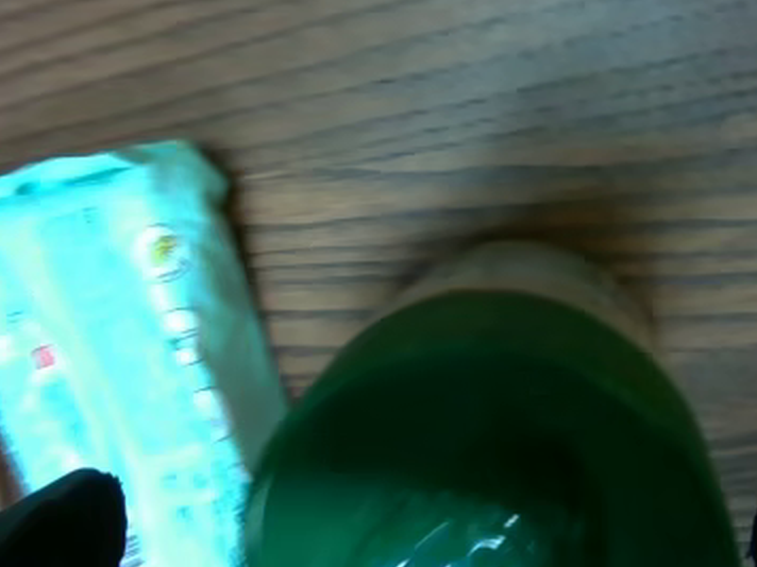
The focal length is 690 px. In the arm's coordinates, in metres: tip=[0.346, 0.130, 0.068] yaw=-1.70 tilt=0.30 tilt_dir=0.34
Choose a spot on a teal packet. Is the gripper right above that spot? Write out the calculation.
Teal packet: at (77, 251)
Where the gripper would land: (441, 508)
Error right in the image ≈ -0.089 m
Error up in the image ≈ 0.025 m
Image right, in the arm's axes = (cos(yaw), sin(yaw)) = (cos(-1.70), sin(-1.70)) = (-0.129, -0.992)
Image up, in the arm's axes = (-sin(yaw), cos(yaw)) = (0.992, -0.129)
Move = error right × image right + error up × image up = -0.089 × (-0.129, -0.992) + 0.025 × (0.992, -0.129) = (0.036, 0.085) m
New position = tip + move = (0.346, 0.130) + (0.036, 0.085) = (0.382, 0.215) m
Distance to move = √(0.036² + 0.085²) = 0.092 m
Lined up (within 0.02 m)? 0.092 ≥ 0.02, so no
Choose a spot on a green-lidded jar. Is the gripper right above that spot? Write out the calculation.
Green-lidded jar: at (488, 506)
Where the gripper would land: (441, 508)
Error right in the image ≈ 0.006 m
Error up in the image ≈ 0.006 m
Image right, in the arm's axes = (cos(yaw), sin(yaw)) = (cos(-1.70), sin(-1.70)) = (-0.129, -0.992)
Image up, in the arm's axes = (-sin(yaw), cos(yaw)) = (0.992, -0.129)
Move = error right × image right + error up × image up = 0.006 × (-0.129, -0.992) + 0.006 × (0.992, -0.129) = (0.005, -0.007) m
New position = tip + move = (0.346, 0.130) + (0.005, -0.007) = (0.351, 0.123) m
Distance to move = √(0.005² + (-0.007)²) = 0.009 m
Lined up (within 0.02 m)? 0.009 < 0.02, so yes
